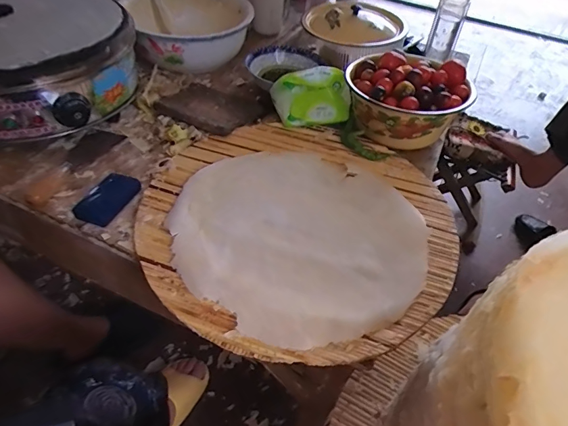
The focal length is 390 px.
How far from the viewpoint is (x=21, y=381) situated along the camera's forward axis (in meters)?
0.876

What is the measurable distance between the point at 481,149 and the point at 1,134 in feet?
3.723

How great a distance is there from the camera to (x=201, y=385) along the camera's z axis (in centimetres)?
85.2

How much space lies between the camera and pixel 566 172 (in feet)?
5.252

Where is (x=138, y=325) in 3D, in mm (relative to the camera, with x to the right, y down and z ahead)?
(-354, 275, 963)

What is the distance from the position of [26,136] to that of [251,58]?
50.4 centimetres

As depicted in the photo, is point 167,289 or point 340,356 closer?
point 340,356

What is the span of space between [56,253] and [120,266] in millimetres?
160

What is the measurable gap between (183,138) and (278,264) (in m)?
0.339

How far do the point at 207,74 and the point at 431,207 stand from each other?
0.618m

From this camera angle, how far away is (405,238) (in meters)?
0.553

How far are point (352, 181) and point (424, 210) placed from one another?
0.120 metres

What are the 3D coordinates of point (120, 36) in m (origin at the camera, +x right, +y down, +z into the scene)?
(-0.300, -0.322, 0.720)

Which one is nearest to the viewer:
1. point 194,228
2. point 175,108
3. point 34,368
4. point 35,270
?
point 194,228

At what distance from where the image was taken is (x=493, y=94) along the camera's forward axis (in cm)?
213.8

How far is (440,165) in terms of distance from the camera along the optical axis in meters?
1.271

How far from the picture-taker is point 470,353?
36.0cm

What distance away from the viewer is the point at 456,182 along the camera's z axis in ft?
4.139

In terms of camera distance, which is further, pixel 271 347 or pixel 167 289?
pixel 167 289

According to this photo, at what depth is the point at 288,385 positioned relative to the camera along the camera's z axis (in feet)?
1.998

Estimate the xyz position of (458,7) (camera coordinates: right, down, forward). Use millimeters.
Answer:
(403, -473, 909)

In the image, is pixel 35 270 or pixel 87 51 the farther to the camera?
pixel 35 270

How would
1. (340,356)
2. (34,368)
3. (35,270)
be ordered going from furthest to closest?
1. (35,270)
2. (34,368)
3. (340,356)
